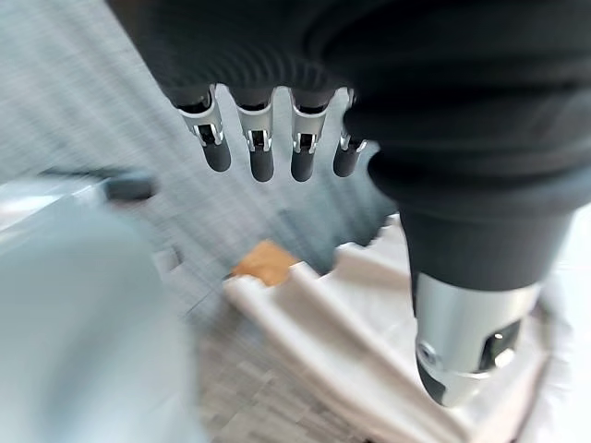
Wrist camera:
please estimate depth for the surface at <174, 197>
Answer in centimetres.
64.6

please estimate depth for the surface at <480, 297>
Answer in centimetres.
7.2

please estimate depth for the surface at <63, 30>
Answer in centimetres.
47.3

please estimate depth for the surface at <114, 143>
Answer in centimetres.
55.3

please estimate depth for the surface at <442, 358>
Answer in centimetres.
9.0

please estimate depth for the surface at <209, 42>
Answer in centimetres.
6.7

